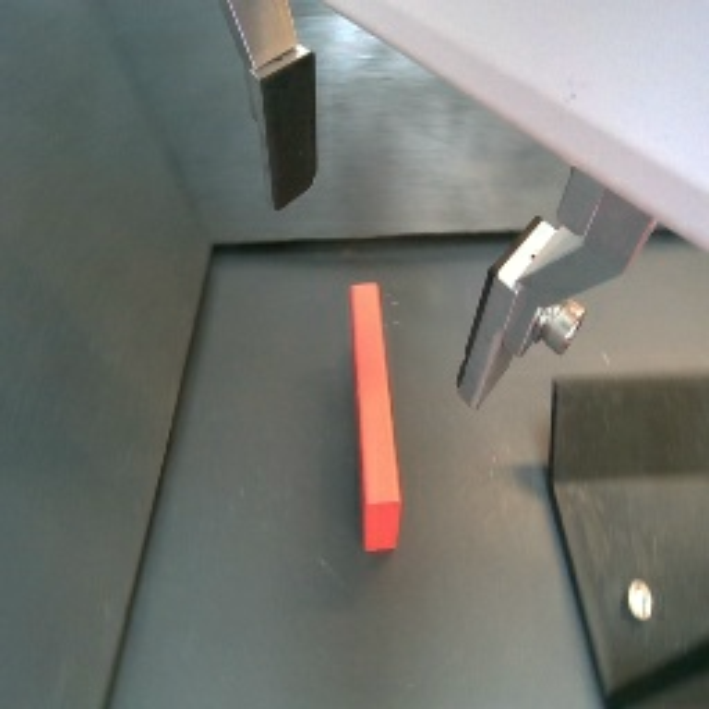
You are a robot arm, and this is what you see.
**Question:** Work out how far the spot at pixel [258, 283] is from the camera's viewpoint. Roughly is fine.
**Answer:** It's 31 centimeters away.

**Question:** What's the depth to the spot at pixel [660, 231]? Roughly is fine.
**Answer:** Around 32 centimeters.

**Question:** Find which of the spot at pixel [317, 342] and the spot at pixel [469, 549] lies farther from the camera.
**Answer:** Looks like the spot at pixel [317, 342].

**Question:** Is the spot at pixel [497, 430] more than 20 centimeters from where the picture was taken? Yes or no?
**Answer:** Yes.

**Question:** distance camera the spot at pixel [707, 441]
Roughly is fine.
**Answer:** That's 22 centimeters.

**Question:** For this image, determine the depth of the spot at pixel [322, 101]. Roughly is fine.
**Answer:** 31 centimeters from the camera.

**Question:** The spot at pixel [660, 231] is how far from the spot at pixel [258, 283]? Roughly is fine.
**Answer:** Roughly 30 centimeters in a straight line.

